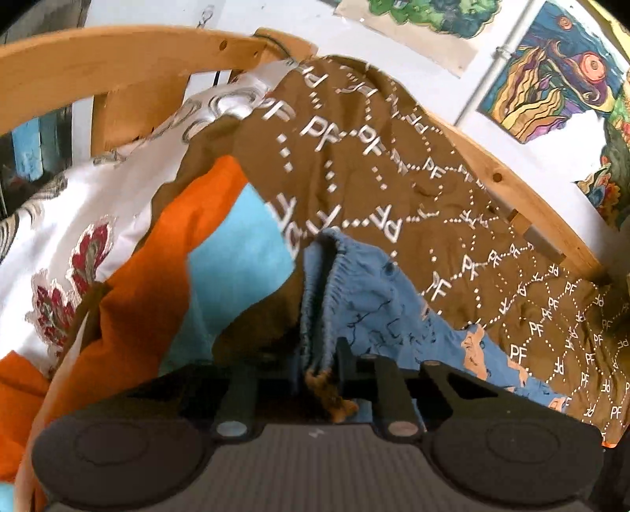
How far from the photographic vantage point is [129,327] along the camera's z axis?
8.4cm

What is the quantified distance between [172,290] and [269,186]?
0.219ft

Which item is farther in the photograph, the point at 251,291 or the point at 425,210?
the point at 425,210

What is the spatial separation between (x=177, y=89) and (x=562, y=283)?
0.718m

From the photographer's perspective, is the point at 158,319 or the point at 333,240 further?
the point at 333,240

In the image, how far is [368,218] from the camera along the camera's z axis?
0.218 m

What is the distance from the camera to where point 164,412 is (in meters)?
0.060

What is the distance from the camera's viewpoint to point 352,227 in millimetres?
209

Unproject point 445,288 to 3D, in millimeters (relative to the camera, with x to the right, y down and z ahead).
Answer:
(135, 16, 287)

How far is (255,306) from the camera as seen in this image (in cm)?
13.3

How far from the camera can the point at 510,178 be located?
0.427 meters

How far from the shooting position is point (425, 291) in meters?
0.269

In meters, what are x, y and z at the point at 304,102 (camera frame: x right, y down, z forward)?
(-0.010, -0.132, 0.198)

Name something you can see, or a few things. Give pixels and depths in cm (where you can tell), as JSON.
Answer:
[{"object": "bunched elastic waistband", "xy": [330, 268]}, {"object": "wall", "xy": [477, 78], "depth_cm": 38.2}]

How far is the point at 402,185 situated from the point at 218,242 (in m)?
0.204

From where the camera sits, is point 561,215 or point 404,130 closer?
point 404,130

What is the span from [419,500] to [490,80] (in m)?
0.596

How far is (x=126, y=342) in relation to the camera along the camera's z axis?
0.269 ft
